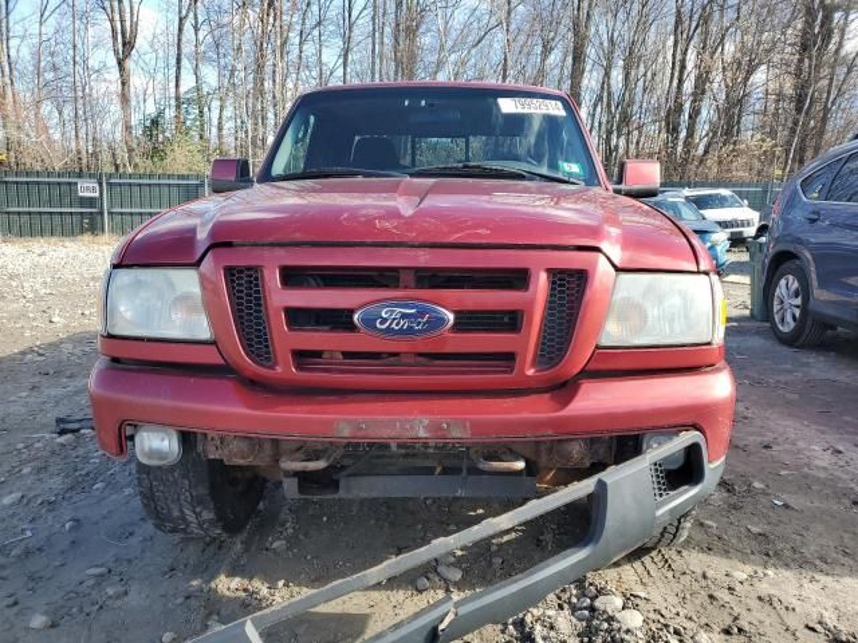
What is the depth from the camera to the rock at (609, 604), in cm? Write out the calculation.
Edges: (593, 600), (622, 608)
True size across the view ~ 10.0 cm
Apparent size = sqrt((622 - 593)**2 + (608 - 600)**2) = 30 px
Focal length ~ 670 px
Distance = focal length * true size / apparent size = 670 * 10.0 / 30 = 223.3 cm
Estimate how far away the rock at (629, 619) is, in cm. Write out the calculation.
Edges: (615, 619), (643, 619)
True size across the view ~ 9.1 cm
Apparent size = 643 - 615 = 28 px
Distance = focal length * true size / apparent size = 670 * 9.1 / 28 = 217.8 cm
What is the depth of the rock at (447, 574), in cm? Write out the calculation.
Edges: (436, 567), (461, 577)
True size across the view ~ 10.0 cm
Apparent size = sqrt((461 - 436)**2 + (577 - 567)**2) = 27 px
Distance = focal length * true size / apparent size = 670 * 10.0 / 27 = 248.1 cm
